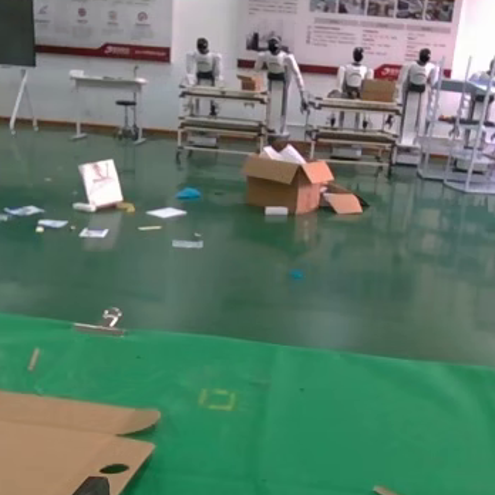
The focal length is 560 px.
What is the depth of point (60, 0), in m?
5.820
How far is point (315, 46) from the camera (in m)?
5.577
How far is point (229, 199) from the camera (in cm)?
462.9
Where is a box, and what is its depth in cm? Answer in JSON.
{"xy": [276, 181], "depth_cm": 435.9}
